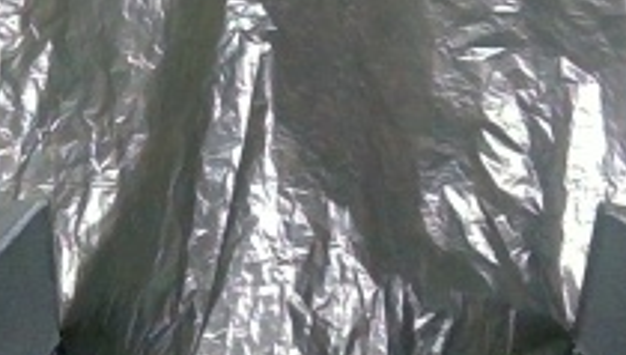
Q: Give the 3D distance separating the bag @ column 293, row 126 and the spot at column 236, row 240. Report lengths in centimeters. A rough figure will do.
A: 3cm.
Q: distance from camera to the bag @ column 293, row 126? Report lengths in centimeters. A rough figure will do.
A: 13cm.
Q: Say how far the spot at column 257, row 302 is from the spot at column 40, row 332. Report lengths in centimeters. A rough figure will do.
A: 4cm.
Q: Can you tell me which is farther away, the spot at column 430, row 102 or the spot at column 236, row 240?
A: The spot at column 430, row 102.
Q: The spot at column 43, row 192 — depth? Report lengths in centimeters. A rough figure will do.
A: 12cm.
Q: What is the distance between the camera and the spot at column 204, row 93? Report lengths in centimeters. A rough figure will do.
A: 13cm.
